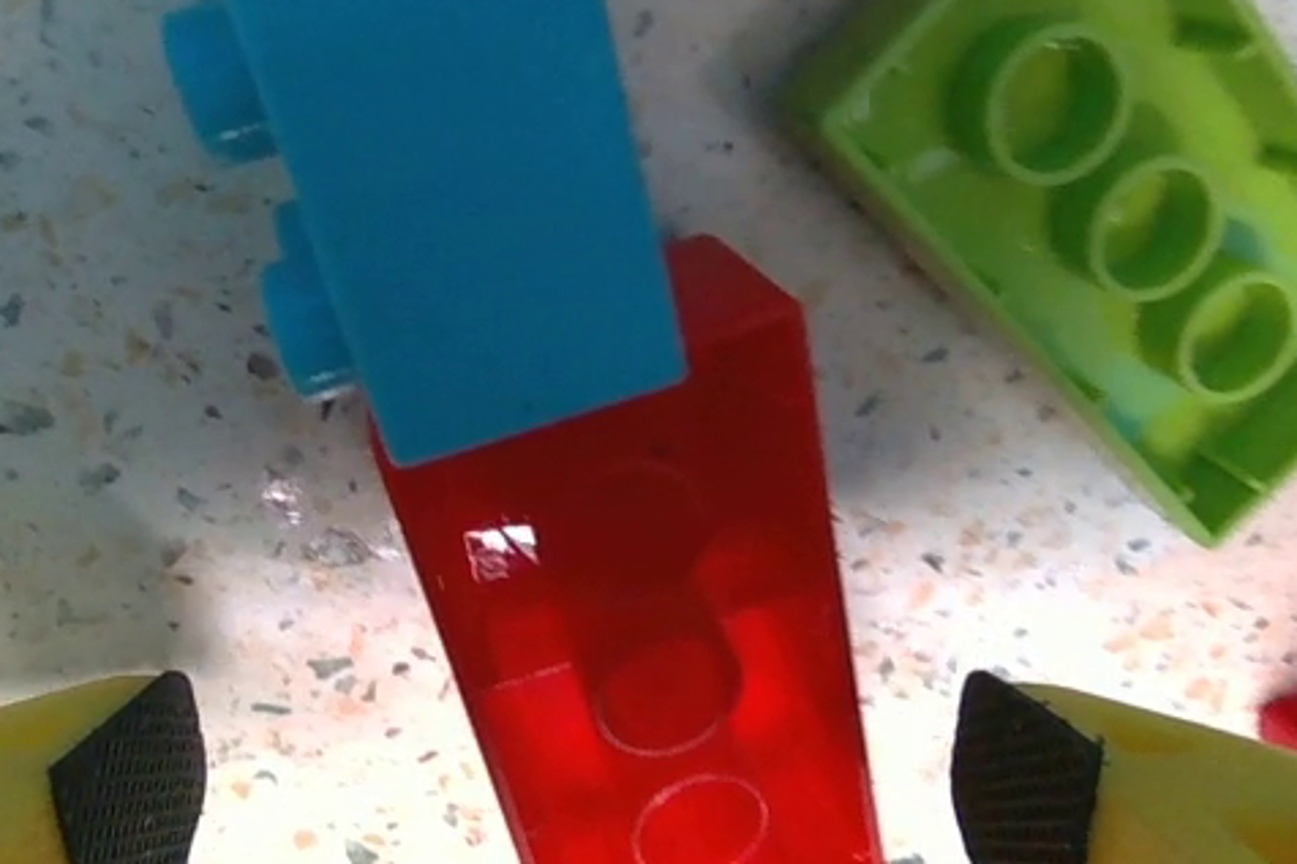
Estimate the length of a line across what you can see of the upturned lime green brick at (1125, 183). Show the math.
Physical size ≈ 3.1 cm
Edges: (983, 313), (1277, 45)
Apparent size = √((1277 − 983)² + (313 − 45)²) = 398 px
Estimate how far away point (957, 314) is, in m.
0.11
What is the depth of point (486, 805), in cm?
11.7
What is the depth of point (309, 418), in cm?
9.6
